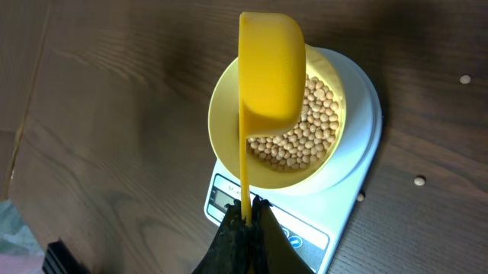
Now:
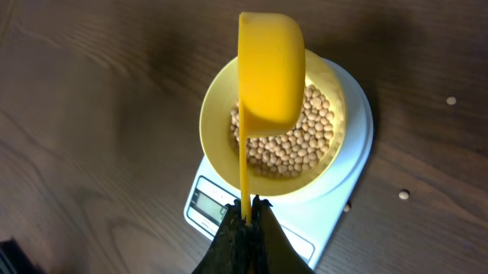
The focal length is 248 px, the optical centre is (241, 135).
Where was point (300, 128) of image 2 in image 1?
[306, 120]
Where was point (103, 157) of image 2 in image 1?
[129, 161]
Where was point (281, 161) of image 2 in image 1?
[289, 154]
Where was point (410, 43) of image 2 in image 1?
[417, 23]
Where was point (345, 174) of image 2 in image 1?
[354, 163]
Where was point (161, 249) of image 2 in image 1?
[186, 245]
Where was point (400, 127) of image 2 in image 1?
[412, 111]
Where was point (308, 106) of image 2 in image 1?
[312, 98]
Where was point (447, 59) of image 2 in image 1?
[459, 36]
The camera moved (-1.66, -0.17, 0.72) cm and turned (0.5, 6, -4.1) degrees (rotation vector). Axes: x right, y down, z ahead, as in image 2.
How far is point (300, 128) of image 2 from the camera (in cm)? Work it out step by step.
In image 1: (306, 120)
Lens distortion: small
Corrected for the turn = (306, 120) rotated by (-0.5, -6, 4.1) degrees = (280, 126)
Shift in x = 280 - 300 = -20 px
Pixels from centre = 280 - 241 = 39 px
Depth = (focal length * move right - pixels from centre * move ahead) / shift = (248 * (-1.66) - 39 * 0.72) / (-20) = (-411.68 - 28.08) / (-20) = -439.76 / (-20) = 22.0 cm
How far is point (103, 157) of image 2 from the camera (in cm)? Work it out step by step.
In image 1: (129, 161)
Lens distortion: small
Corrected for the turn = (129, 161) rotated by (-0.5, -6, 4.1) degrees = (94, 155)
Shift in x = 94 - 103 = -9 px, too small to triangulate
Depth by eye: about 39.2 cm
